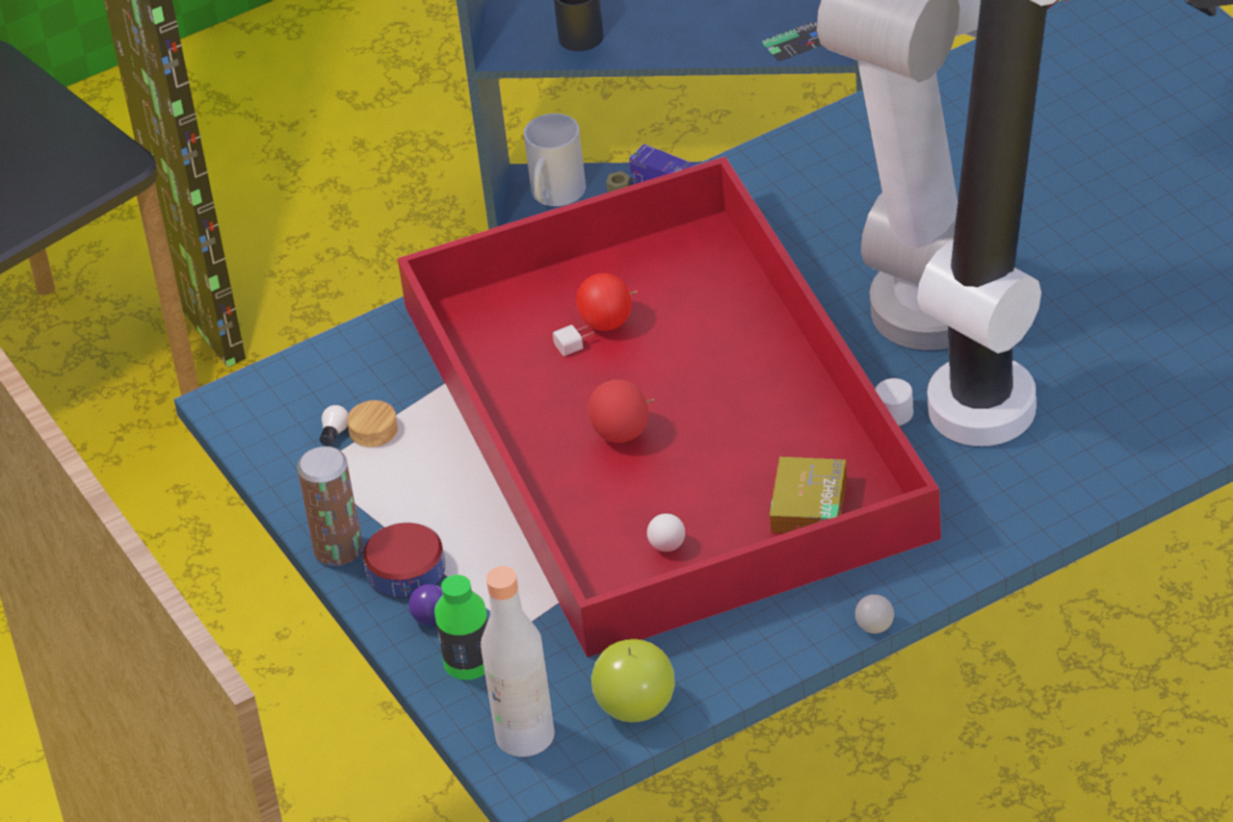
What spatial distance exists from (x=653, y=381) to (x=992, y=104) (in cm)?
57.2

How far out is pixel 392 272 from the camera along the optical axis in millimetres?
5682

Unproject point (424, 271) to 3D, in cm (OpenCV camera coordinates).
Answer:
(-21.8, -15.8, 437.6)

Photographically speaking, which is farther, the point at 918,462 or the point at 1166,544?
the point at 1166,544

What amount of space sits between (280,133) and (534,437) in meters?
1.817

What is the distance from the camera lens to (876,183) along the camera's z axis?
450.0 centimetres

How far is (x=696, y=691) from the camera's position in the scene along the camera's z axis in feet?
12.948

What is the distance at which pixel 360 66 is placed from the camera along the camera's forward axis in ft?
19.828

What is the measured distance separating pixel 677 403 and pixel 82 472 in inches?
30.67

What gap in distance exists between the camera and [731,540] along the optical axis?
13.433 ft

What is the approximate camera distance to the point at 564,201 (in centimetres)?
573.5

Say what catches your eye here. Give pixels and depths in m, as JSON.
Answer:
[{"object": "ball", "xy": [666, 532], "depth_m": 4.063}, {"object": "plug", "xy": [570, 339], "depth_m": 4.315}]

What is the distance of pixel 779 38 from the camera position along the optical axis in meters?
5.479

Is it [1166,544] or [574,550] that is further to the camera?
[1166,544]

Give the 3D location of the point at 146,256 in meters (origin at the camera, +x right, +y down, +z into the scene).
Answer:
(-0.700, -0.230, 5.756)

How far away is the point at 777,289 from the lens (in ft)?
14.315

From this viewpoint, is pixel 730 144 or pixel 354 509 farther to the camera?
pixel 730 144

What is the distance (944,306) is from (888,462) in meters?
0.188
